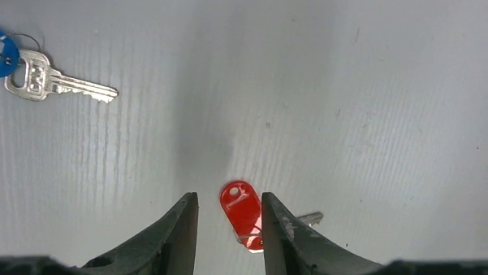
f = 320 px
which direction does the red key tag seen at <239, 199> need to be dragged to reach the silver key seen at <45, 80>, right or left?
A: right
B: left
B
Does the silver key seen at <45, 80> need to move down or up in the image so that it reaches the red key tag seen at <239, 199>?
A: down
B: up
A
